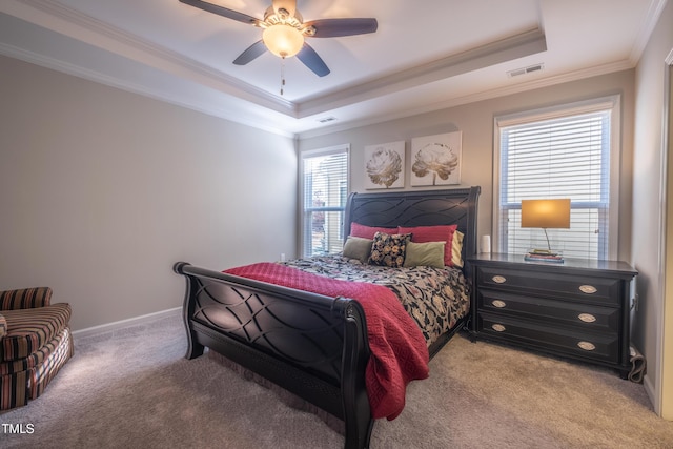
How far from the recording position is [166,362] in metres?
2.48

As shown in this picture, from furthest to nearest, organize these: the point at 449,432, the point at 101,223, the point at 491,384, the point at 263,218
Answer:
the point at 263,218
the point at 101,223
the point at 491,384
the point at 449,432

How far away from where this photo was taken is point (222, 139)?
4.11 metres

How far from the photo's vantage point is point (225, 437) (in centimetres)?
165

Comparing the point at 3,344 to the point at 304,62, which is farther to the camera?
the point at 304,62

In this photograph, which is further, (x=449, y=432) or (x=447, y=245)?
(x=447, y=245)

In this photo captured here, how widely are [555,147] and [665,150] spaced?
4.41 ft

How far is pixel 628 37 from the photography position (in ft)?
7.61

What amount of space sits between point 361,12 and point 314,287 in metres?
2.17

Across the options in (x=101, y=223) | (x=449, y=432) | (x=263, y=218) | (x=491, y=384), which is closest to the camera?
(x=449, y=432)

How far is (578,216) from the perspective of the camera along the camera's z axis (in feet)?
9.62

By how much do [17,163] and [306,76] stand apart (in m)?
2.84

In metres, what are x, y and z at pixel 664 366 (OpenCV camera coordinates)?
(1.97, 0.85, 1.76)

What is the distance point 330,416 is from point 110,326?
268cm

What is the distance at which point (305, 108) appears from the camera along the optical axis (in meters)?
4.23

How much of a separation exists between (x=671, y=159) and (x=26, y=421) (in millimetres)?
4167

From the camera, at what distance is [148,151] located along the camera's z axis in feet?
11.1

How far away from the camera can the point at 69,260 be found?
2.86 metres

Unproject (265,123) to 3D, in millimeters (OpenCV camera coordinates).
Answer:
(-1101, -1565, 4551)

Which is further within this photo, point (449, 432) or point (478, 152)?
point (478, 152)

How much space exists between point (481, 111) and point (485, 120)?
12 centimetres

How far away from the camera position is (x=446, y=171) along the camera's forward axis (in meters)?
3.68

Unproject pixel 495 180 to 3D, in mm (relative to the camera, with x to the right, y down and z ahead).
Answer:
(1814, -503, 3342)
